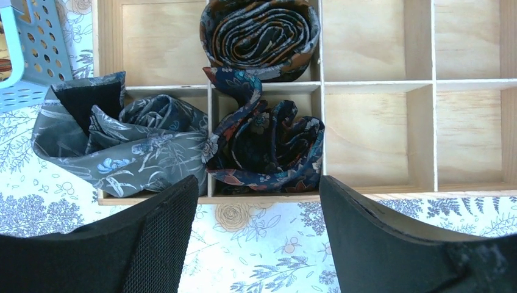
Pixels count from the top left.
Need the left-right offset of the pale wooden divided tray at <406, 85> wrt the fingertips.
14.9 cm right

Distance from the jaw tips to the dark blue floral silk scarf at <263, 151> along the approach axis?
7.8 cm

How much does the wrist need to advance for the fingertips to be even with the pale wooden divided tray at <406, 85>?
14.0 cm

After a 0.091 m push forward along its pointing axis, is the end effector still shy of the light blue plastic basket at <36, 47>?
yes

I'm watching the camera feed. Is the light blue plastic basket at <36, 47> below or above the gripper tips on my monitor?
above

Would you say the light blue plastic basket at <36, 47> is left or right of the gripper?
left

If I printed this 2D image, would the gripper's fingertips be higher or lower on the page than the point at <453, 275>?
higher

